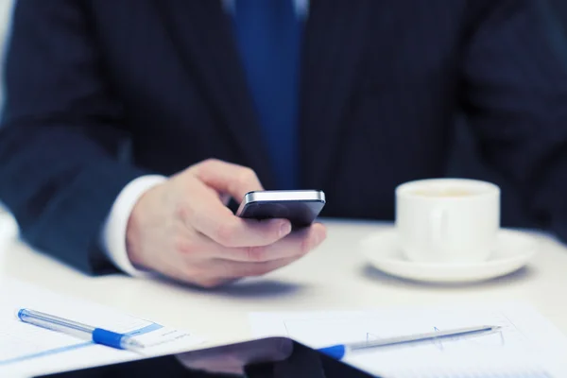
The white shirt cuff — depth (inches)?
39.2 inches
How far away from the viewer does the white saucer sit (inches)?
36.1 inches
Which has the larger depth value, the pen with blue grip @ (402, 340) or the white coffee cup?
The white coffee cup
how far away is the smartphone @ (283, 206) from the camera in this shot
[inches]
32.4 inches
I need the actual distance from the smartphone @ (283, 206) to the white coffee cup @ (447, 219), not the on-screen one. [inches]
7.0 inches
Which sits in front relative to the camera, pixel (514, 323) or pixel (266, 98)?
Pixel (514, 323)
